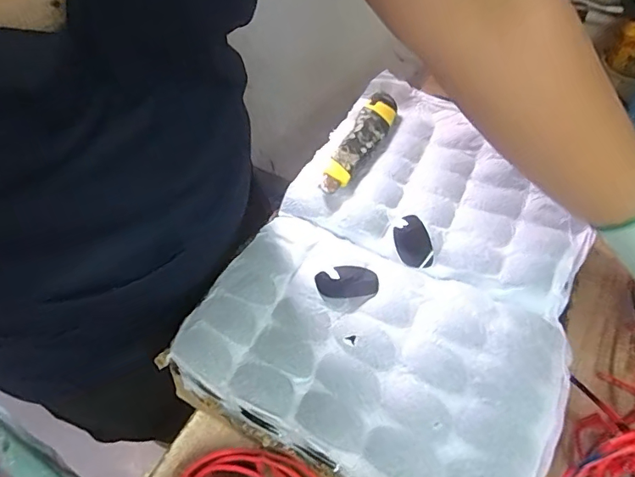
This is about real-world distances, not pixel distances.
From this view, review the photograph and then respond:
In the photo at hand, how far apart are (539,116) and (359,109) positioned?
24.4 centimetres

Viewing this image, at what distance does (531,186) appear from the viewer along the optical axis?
0.48m

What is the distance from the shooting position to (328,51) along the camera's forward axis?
1.08 metres

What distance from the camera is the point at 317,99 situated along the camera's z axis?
3.725ft

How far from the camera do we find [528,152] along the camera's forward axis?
1.231 feet

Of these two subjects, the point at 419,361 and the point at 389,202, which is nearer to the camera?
the point at 419,361

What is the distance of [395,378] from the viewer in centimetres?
38.1

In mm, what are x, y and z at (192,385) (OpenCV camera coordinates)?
(-111, 130, 429)

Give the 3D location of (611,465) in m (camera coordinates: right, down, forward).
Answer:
(0.228, 0.176, 0.382)

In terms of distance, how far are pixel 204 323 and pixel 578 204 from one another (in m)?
0.32

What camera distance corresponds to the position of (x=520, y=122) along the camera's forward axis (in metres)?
0.36

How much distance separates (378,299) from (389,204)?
4.53 inches

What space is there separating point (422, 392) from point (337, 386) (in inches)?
2.57

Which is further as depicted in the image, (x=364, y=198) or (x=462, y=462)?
(x=364, y=198)

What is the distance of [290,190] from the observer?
20.13 inches

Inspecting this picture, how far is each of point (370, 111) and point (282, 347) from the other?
0.941 feet

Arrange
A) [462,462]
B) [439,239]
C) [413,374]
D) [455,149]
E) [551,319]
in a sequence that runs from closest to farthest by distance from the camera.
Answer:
[462,462] < [413,374] < [551,319] < [439,239] < [455,149]

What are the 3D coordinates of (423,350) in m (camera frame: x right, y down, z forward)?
(0.085, 0.090, 0.391)

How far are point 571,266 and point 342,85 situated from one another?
774 mm

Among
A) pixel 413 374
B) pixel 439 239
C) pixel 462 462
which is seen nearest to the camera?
pixel 462 462

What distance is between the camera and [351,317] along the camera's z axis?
415mm

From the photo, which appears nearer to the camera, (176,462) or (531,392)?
(531,392)

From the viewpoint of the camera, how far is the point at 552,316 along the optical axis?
425 mm
